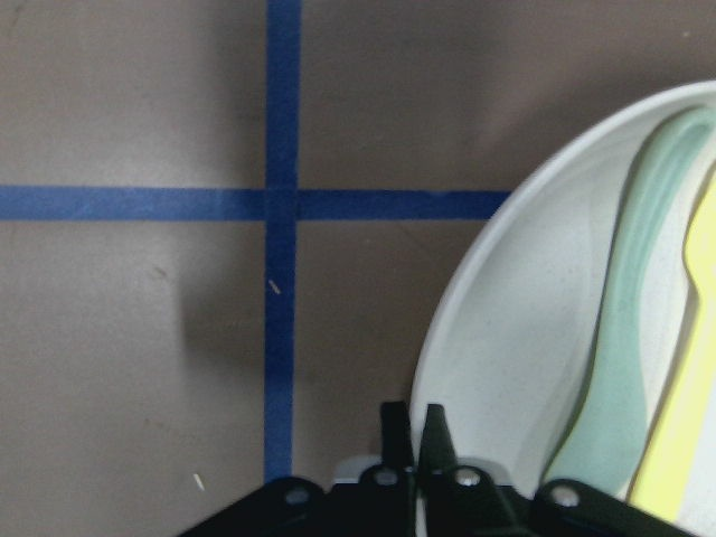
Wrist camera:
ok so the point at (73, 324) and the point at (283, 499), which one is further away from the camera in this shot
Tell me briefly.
The point at (73, 324) is deeper.
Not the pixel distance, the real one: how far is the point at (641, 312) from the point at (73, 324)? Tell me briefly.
Close to 19.5 centimeters.
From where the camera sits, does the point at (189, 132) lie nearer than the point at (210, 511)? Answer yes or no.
yes
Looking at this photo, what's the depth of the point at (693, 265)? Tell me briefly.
Maybe 18.3 centimeters.
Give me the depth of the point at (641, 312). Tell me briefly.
Depth: 18.5 centimeters.
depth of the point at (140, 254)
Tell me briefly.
That's 17.2 centimeters.
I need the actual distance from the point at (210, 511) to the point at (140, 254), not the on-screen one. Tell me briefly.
Around 10.2 centimeters, point to point.
